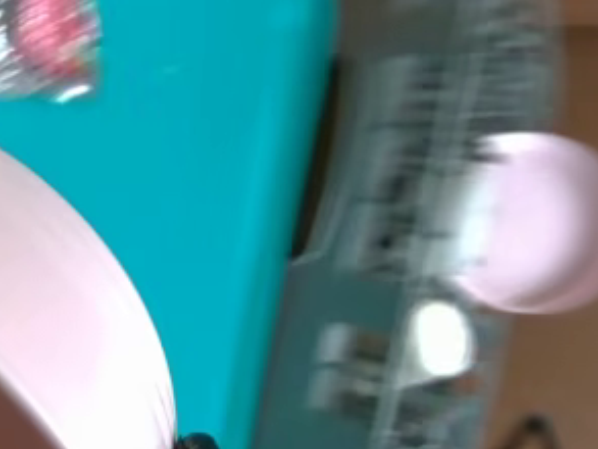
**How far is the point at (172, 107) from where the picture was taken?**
33.4cm

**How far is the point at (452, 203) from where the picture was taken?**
58.4cm

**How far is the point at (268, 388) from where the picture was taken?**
47.0cm

